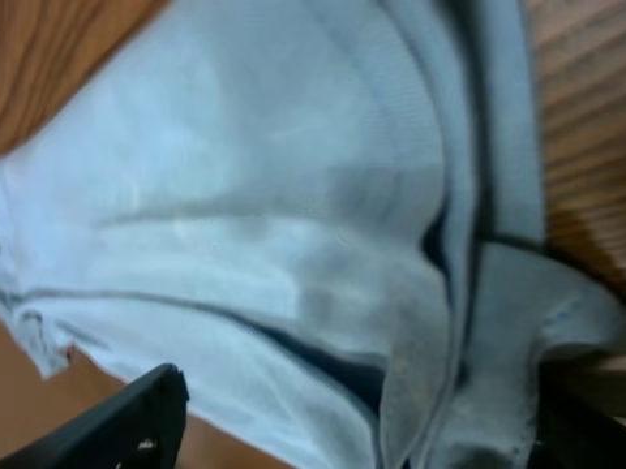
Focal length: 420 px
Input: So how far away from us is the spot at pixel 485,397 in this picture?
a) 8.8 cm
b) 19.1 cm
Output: a) 8.8 cm
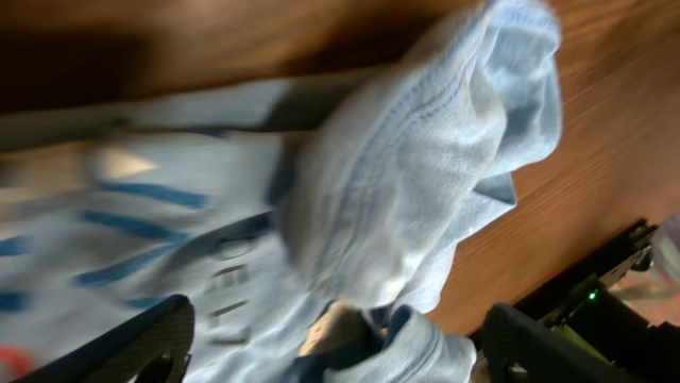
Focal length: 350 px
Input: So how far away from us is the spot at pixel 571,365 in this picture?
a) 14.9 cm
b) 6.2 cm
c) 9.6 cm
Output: b) 6.2 cm
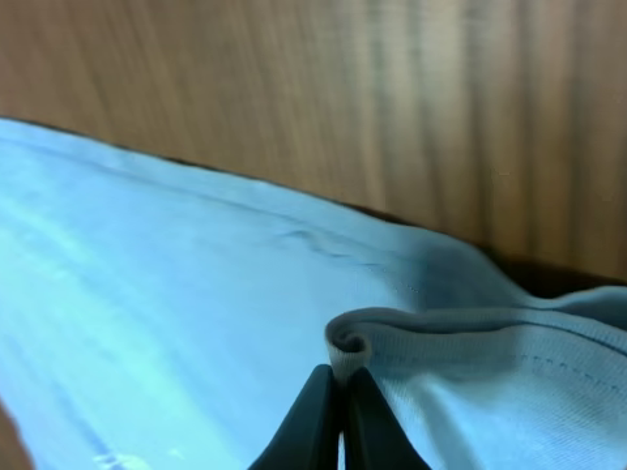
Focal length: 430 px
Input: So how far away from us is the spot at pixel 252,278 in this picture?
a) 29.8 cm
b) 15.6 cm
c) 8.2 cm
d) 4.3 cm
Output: b) 15.6 cm
